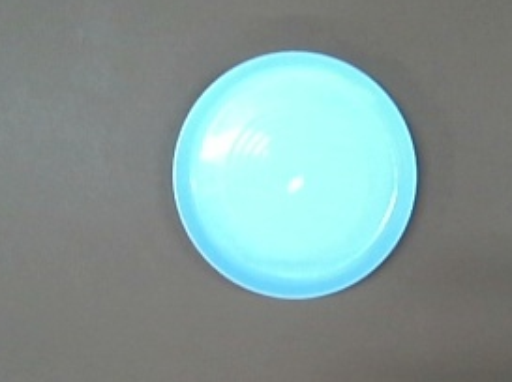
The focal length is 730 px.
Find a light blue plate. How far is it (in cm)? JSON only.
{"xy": [295, 171], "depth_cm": 56.4}
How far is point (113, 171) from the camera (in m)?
0.570
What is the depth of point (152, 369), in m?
0.593
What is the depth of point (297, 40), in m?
0.554
